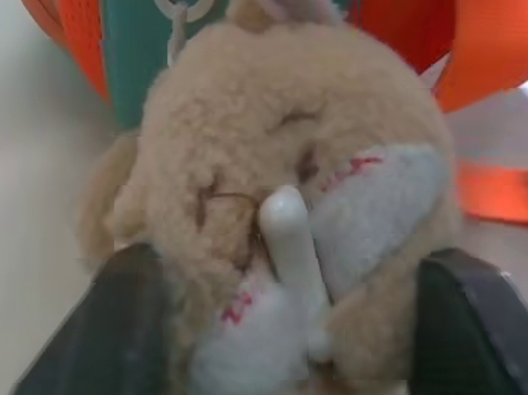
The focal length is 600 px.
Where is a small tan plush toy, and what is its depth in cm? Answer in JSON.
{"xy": [280, 96], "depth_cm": 9.4}
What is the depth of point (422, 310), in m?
0.087
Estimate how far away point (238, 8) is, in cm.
10.4
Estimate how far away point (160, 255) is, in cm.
9.1
